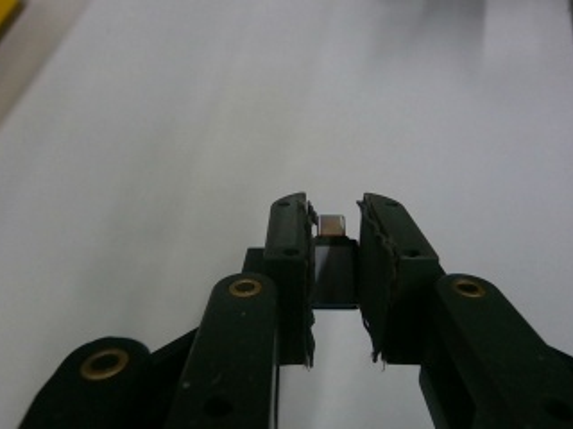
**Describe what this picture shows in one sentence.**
A black two-fingered gripper is poised over a plain whitish surface, with a small dark object with a brownish tip visible between its fingers and a bit of something yellow in the top-left corner.

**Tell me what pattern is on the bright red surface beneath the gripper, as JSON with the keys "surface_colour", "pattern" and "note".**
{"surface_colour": "whitish grey", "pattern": null, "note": "The surface is not bright red; it is whitish grey and looks plain."}

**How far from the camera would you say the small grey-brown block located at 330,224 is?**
About 9.5 cm

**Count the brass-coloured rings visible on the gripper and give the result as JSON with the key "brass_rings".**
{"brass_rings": 3}

